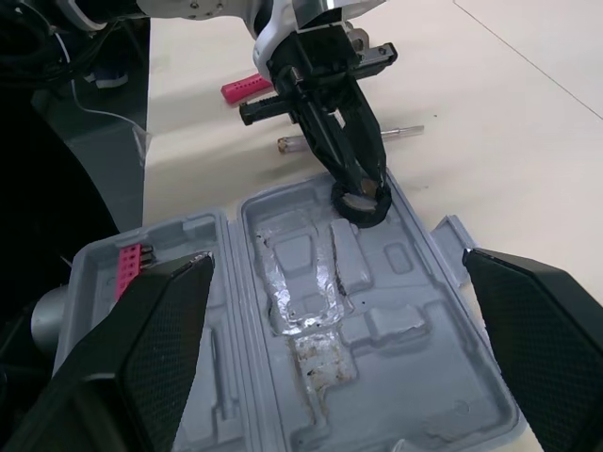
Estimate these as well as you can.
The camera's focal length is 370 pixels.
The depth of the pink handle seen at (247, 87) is forty centimetres.
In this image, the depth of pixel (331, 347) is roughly twenty-one centimetres.
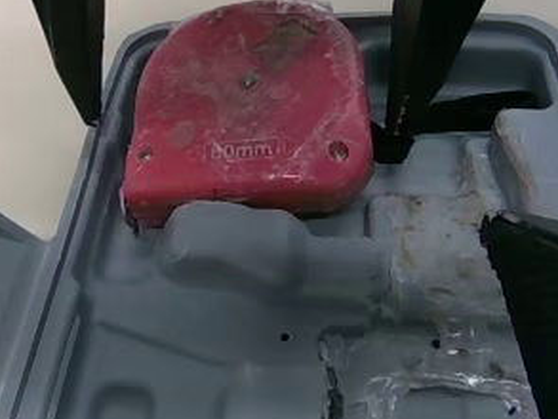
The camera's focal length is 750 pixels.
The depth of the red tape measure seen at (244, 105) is eighteen centimetres.
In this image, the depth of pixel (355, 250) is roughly seventeen centimetres.
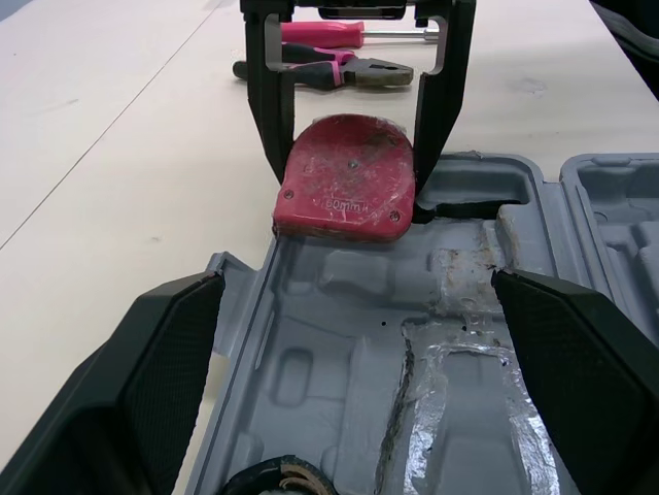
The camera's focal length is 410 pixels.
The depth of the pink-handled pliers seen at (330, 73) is thirty-one centimetres.
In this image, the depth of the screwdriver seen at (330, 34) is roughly thirty-six centimetres.
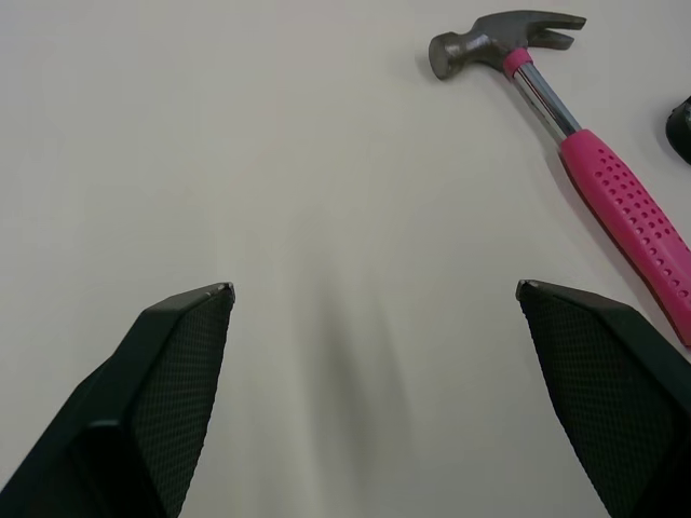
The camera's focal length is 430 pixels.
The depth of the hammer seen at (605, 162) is seventeen centimetres.
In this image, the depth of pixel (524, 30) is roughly twenty centimetres.
